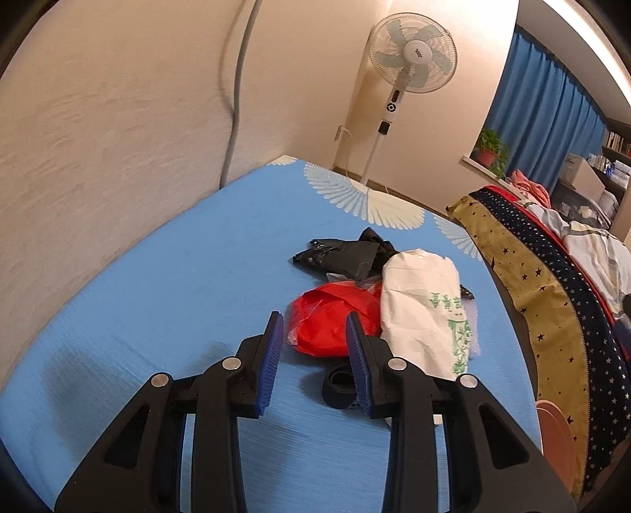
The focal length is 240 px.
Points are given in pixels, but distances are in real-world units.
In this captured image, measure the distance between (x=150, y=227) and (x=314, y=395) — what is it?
21.4cm

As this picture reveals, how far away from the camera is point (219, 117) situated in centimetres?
22.9

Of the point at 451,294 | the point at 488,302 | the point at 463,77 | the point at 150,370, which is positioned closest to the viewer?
the point at 150,370

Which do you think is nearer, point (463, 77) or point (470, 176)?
point (463, 77)

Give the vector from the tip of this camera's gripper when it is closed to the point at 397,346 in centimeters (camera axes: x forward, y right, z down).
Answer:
(0.9, 5.1, 2.1)

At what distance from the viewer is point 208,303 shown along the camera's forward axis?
17.4 cm

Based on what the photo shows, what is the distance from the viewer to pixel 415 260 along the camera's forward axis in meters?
0.178

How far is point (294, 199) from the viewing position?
1.154 ft

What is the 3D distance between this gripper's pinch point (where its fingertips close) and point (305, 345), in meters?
0.031

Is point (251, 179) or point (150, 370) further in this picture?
point (251, 179)

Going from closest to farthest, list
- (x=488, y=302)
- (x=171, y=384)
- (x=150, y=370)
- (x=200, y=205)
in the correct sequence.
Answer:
(x=171, y=384) → (x=150, y=370) → (x=200, y=205) → (x=488, y=302)

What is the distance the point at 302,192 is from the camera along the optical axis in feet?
1.245

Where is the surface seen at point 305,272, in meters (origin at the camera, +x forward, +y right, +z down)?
(0.238, -0.010, 0.015)

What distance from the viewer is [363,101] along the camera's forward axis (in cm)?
117.9

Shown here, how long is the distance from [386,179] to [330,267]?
134.4 centimetres

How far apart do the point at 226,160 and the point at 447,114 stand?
138.2cm

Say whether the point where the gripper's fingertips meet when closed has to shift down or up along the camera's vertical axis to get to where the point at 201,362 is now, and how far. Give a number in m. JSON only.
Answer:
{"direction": "down", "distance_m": 0.034}

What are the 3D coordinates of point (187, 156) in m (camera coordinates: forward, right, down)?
(0.213, -0.135, -0.106)

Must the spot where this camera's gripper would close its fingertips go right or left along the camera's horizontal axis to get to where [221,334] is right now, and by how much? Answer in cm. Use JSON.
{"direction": "left", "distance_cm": 6.7}

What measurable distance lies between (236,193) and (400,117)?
126.9cm

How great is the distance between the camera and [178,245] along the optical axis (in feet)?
0.669

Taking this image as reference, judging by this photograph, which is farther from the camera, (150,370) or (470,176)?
(470,176)

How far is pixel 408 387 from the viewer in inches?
2.48

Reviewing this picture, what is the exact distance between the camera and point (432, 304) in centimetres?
15.9

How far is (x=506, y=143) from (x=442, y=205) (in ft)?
3.529

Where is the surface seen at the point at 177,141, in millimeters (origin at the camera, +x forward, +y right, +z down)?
(187, -133, -112)
